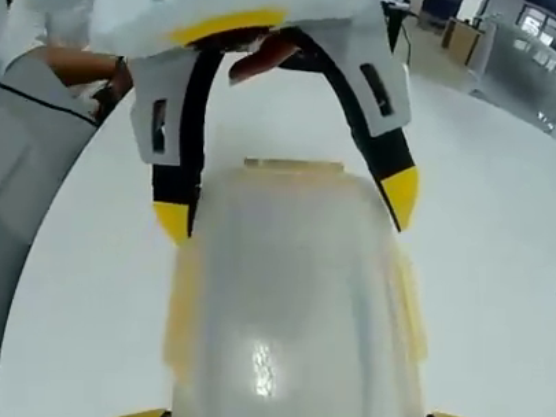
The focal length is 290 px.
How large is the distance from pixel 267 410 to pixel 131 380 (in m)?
0.098

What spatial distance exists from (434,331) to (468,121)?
0.405 meters

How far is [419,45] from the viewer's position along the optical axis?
10.275 ft

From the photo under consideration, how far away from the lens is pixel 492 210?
0.270 meters

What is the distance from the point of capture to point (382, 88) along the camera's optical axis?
0.111 m

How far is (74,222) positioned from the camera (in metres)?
0.238

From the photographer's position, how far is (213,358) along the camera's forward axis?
14.6 cm

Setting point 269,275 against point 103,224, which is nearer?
point 269,275

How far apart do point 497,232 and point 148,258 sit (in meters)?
0.343

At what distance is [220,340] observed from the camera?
0.498 feet

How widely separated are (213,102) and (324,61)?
11.64 inches

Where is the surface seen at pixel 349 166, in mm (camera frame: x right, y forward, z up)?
(72, 290, 45)

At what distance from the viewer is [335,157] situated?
29.9 centimetres

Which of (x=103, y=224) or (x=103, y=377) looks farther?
(x=103, y=224)

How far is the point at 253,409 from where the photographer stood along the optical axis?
0.126 metres

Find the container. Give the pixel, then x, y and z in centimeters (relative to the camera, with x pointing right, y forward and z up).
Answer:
(291, 336), at (0.7, 15.0, -7.1)

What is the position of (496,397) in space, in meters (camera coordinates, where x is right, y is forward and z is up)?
(0.172, 0.140, -0.135)

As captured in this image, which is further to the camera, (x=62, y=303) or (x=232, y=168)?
(x=232, y=168)
